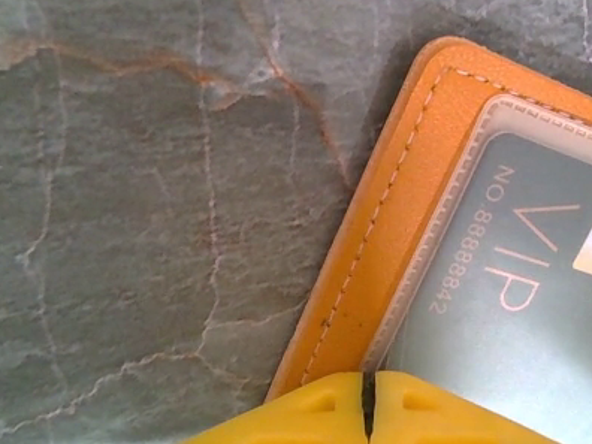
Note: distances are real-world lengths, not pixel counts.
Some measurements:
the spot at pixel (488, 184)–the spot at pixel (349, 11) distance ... 3.1 centimetres
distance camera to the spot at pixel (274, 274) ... 8.8 centimetres
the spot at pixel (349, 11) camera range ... 7.4 centimetres
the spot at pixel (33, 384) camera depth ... 8.7 centimetres
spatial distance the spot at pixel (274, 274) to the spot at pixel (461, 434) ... 3.4 centimetres
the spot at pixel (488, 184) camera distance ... 8.2 centimetres
